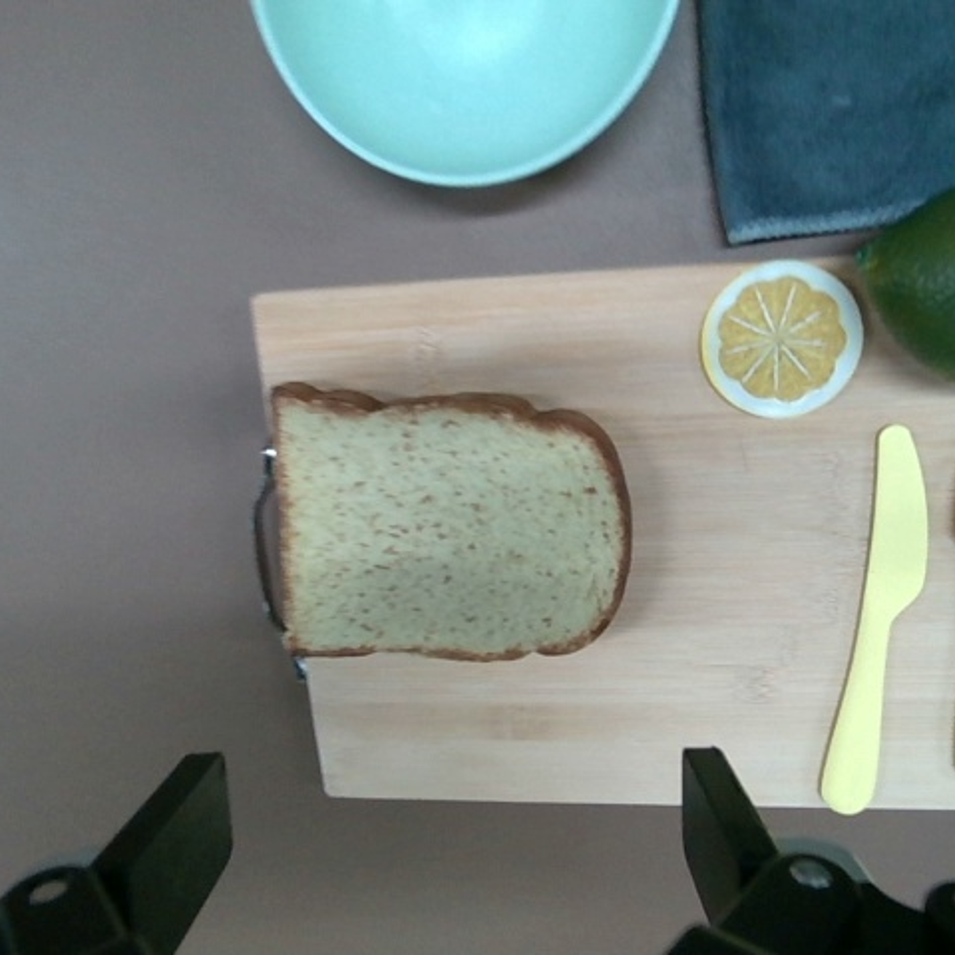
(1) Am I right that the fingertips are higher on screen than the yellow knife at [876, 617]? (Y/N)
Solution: N
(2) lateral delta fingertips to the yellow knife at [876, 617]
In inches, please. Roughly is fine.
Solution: 6 right
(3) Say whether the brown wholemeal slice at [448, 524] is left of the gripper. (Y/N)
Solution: Y
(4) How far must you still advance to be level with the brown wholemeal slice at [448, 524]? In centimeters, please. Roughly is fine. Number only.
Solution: 15
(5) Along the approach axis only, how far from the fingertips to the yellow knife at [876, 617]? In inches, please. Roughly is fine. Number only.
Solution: 6
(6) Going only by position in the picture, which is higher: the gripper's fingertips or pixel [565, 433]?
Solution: pixel [565, 433]
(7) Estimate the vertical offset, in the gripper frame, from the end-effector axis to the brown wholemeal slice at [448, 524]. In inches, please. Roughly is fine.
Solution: 1 up
